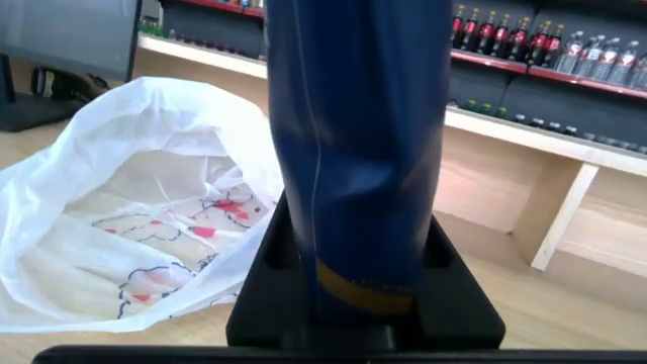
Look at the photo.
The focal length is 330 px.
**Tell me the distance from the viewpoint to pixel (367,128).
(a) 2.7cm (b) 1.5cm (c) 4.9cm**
(c) 4.9cm

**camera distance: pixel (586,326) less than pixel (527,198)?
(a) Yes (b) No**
(a) Yes

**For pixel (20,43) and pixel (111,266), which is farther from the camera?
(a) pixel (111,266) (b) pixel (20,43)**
(b) pixel (20,43)

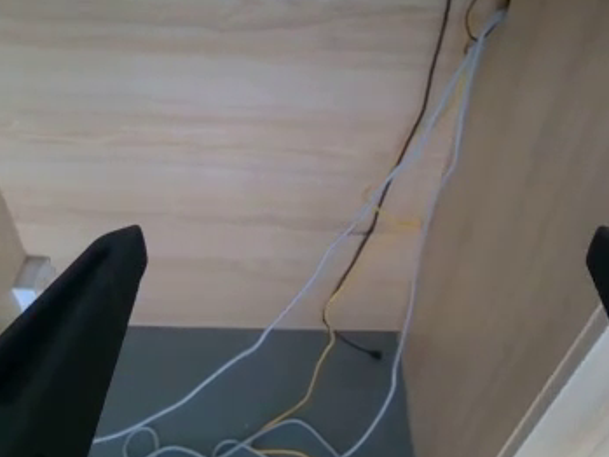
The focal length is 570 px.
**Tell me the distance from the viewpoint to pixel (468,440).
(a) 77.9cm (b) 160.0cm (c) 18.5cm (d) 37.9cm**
(a) 77.9cm

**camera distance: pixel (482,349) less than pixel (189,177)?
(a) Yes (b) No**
(a) Yes

